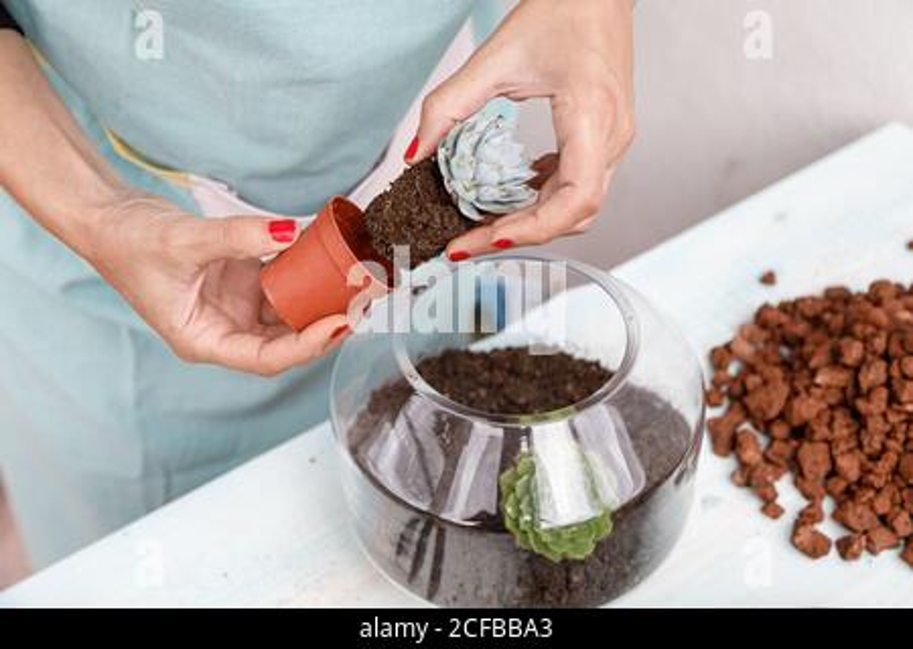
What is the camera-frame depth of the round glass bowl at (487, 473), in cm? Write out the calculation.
Edge pixels: (330, 414), (705, 414)
True size parallel to the image plane: about 23.3 cm
Size in the image = 705 - 330 = 375 px
Focal length: about 1200 px
Depth = focal length * true size / size in the image = 1200 * 23.3 / 375 = 74.6 cm
